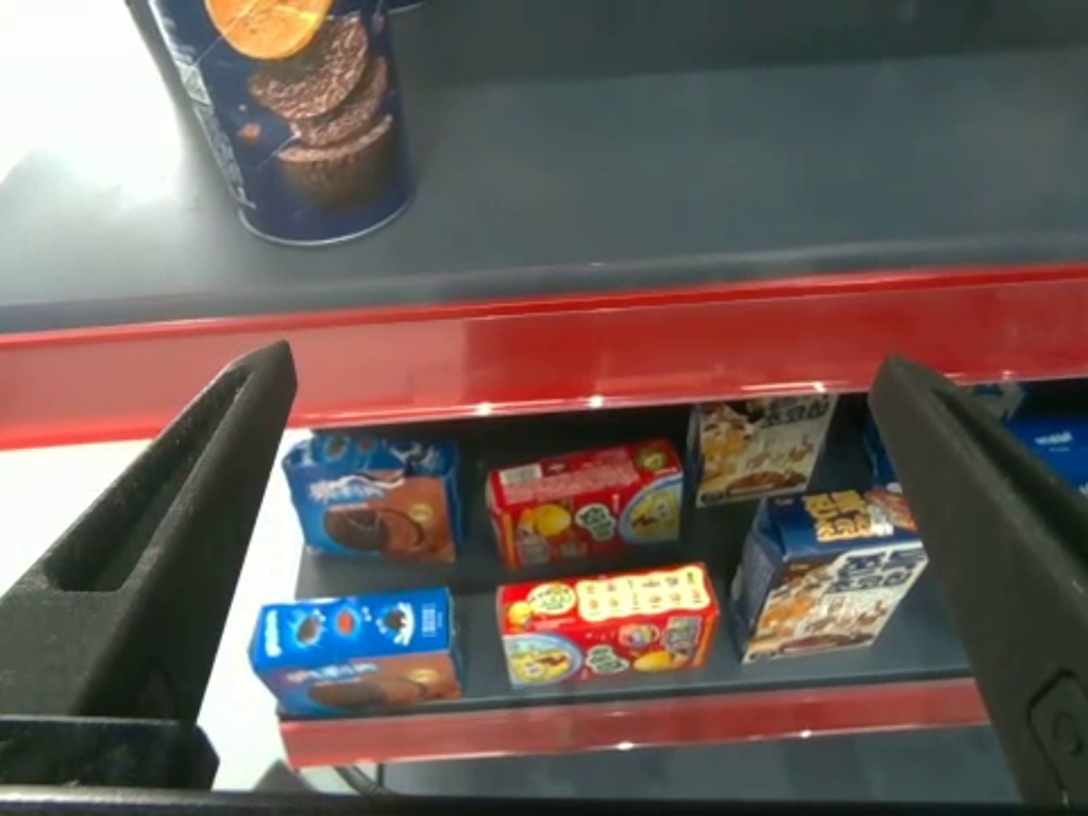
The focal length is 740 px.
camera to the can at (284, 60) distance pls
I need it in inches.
8.1 inches
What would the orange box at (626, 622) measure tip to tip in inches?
5.8 inches
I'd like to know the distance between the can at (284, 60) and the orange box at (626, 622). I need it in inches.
15.8 inches
